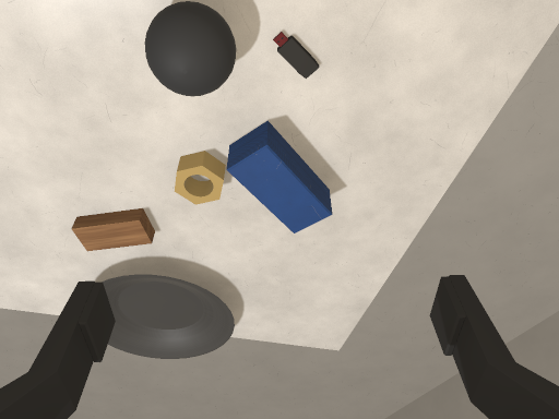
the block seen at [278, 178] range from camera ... 35 cm
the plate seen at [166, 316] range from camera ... 54 cm
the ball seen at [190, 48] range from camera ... 26 cm
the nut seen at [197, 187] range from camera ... 39 cm
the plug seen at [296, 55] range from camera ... 31 cm
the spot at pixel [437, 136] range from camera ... 37 cm
